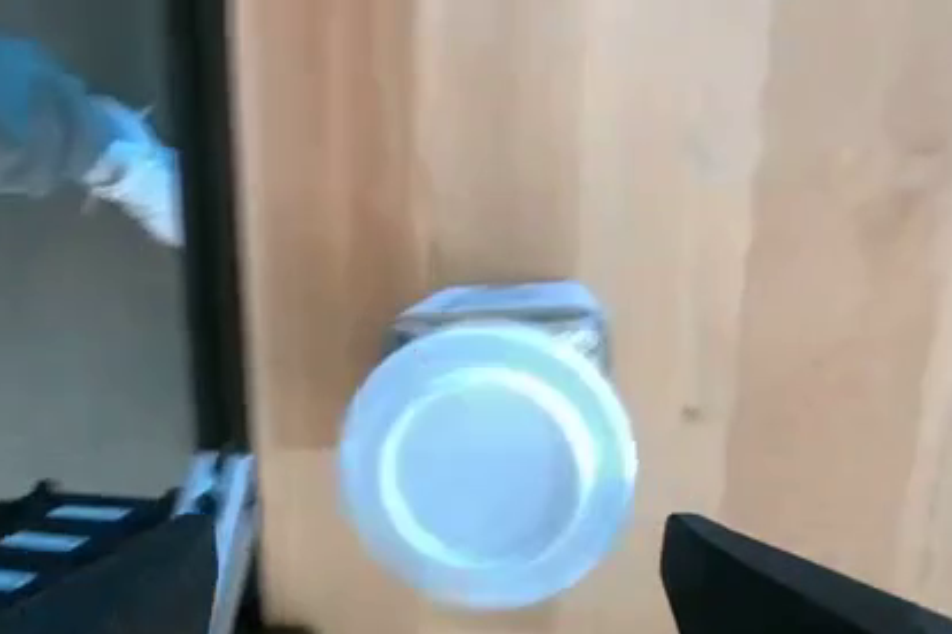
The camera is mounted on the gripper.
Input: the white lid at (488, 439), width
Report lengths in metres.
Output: around 0.044 m
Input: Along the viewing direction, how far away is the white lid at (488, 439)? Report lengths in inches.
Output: around 4.3 in
